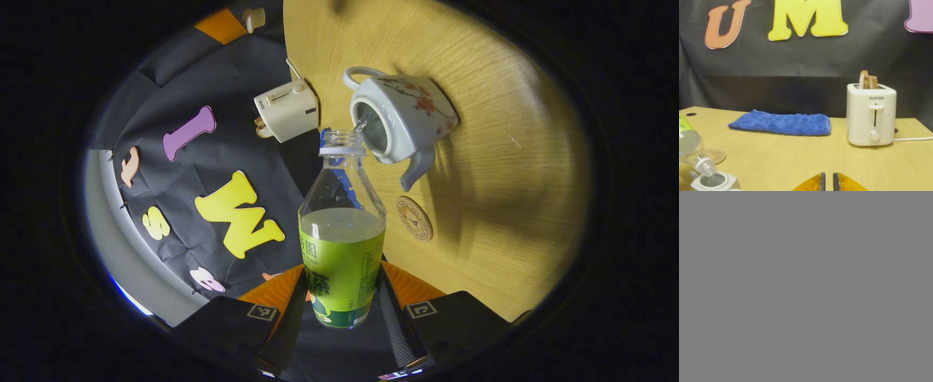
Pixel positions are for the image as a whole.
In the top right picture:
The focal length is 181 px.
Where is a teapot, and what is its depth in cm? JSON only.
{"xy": [716, 189], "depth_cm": 16.3}
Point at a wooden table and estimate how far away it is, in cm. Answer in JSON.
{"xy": [922, 181], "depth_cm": 27.2}
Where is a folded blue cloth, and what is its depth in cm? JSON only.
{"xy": [780, 123], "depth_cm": 58.4}
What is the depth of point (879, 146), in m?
0.45
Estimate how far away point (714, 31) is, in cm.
76.7
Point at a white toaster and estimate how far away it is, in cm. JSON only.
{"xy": [872, 115], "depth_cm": 43.1}
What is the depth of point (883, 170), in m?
0.33
